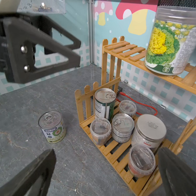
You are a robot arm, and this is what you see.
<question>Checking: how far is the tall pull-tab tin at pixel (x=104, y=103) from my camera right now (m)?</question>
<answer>Depth: 0.361m.</answer>
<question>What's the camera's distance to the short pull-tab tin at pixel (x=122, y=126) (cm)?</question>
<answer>Around 36.8cm.</answer>
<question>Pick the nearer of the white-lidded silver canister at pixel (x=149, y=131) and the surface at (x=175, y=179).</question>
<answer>Going with the surface at (x=175, y=179).</answer>
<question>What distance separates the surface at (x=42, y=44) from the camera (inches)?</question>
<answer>I'd estimate 5.4in.</answer>
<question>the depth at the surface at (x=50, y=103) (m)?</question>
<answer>The surface at (x=50, y=103) sits about 0.560m away.</answer>
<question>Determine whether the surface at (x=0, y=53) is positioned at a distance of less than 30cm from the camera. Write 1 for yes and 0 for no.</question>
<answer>1</answer>
